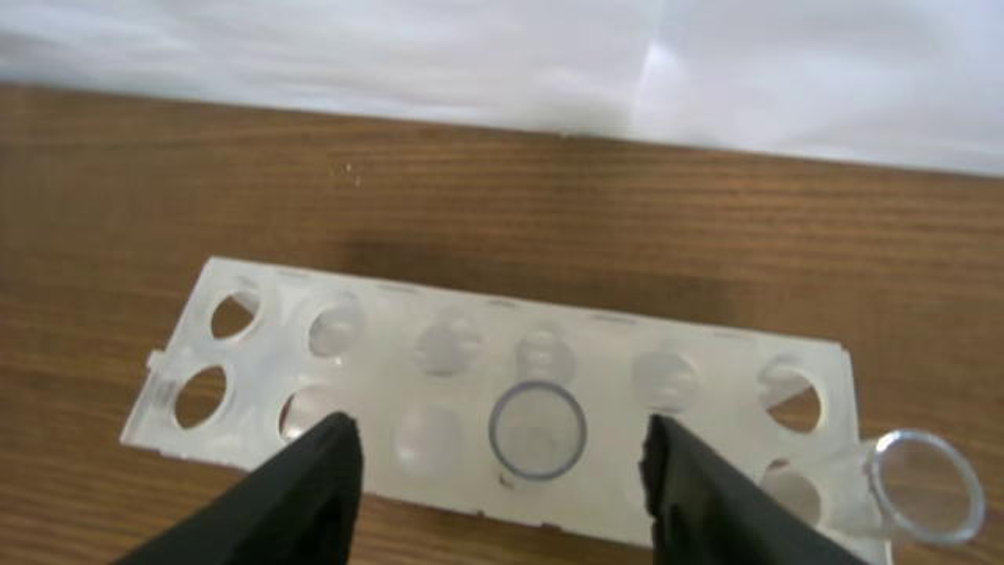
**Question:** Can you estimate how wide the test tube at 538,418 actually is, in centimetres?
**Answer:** 2.4 centimetres.

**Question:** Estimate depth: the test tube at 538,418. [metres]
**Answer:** 0.129 metres.

